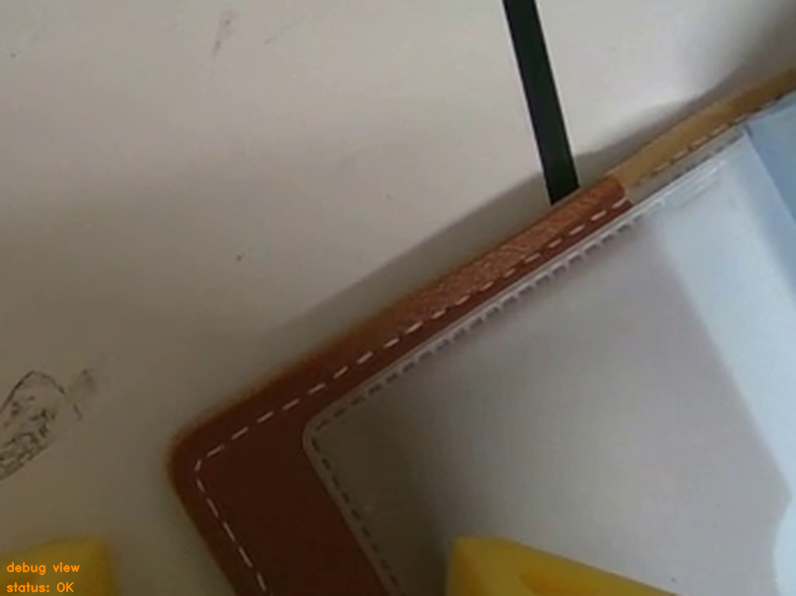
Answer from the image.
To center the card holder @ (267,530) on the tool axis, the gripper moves 1 mm left and 3 mm up.
